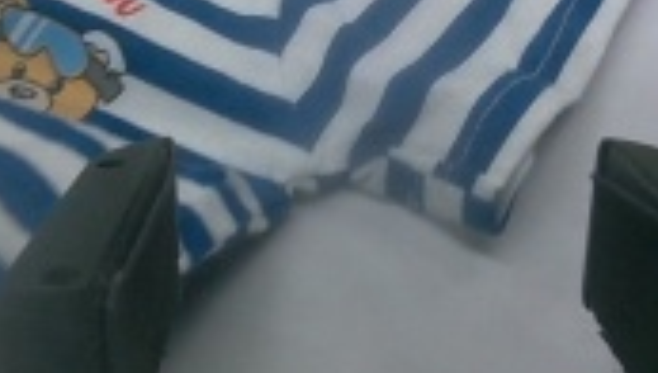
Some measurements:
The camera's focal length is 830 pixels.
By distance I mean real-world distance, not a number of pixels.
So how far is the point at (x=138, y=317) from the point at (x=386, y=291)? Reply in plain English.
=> Going straight from the point at (x=138, y=317) to the point at (x=386, y=291) covers 8.8 centimeters.
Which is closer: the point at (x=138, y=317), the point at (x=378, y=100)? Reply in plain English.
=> When the point at (x=138, y=317) and the point at (x=378, y=100) are compared by distance to the camera, the closer is the point at (x=138, y=317).
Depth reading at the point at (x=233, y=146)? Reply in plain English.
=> Along the camera's viewing axis, the point at (x=233, y=146) is 18.0 centimeters out.
